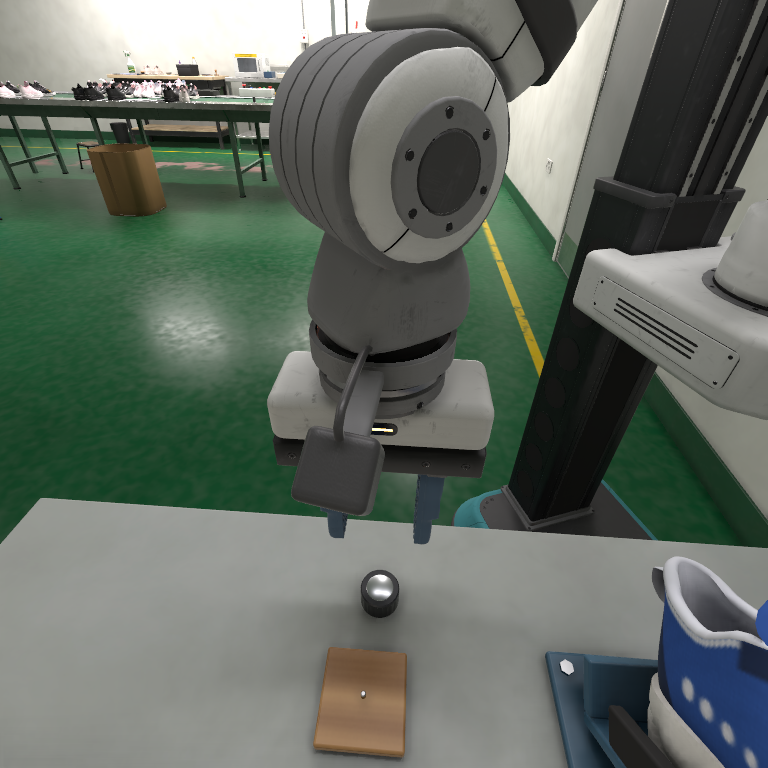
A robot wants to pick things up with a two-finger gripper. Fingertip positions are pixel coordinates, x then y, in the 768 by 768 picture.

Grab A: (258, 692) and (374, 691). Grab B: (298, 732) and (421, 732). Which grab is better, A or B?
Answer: B

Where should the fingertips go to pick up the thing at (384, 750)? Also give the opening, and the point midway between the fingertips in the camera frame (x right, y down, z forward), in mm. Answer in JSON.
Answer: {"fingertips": [[306, 694], [421, 704]], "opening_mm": 82, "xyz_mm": [-14, 223, 302]}

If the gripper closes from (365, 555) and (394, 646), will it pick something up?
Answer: Yes

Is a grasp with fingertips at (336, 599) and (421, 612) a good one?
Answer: Yes

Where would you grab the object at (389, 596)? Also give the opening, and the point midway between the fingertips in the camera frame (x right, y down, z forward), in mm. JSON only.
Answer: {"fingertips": [[349, 596], [410, 597]], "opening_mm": 51, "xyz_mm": [-3, 178, 359]}

